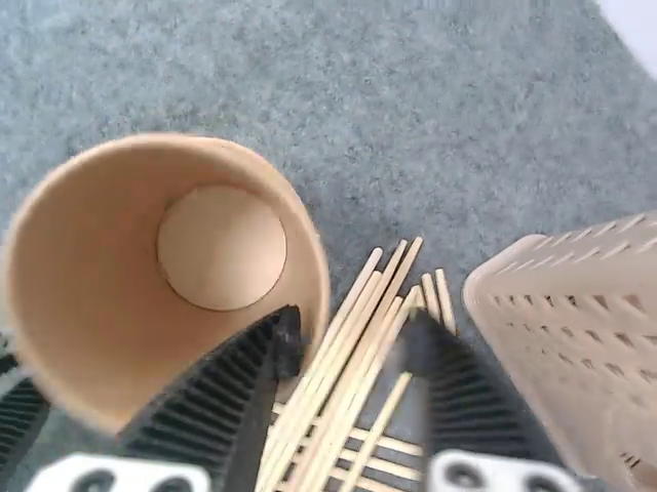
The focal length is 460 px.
Is the camera closer to pixel [311, 193] than to pixel [528, 297]? Yes or no?
Answer: no
Give the depth of the basket wall at pixel [575, 319] relative to the camera. [centimetres] Tell me briefly.
Answer: Roughly 19.4 cm.
Which is closest to the camera between pixel [478, 15] and pixel [587, 312]? Tell me briefly.
Answer: That would be pixel [587, 312].
Pixel [558, 76] — depth, in centimetres? Tell me briefly.
Answer: 30.3 cm.
dist pixel [587, 312] to the basket wall at pixel [575, 319], in centimetres? Tell me briefly.
Answer: Best guess: 1.1 cm.
Which sits in front relative to the camera, pixel [642, 366] or pixel [351, 229]? Tell me briefly.
Answer: Pixel [642, 366].
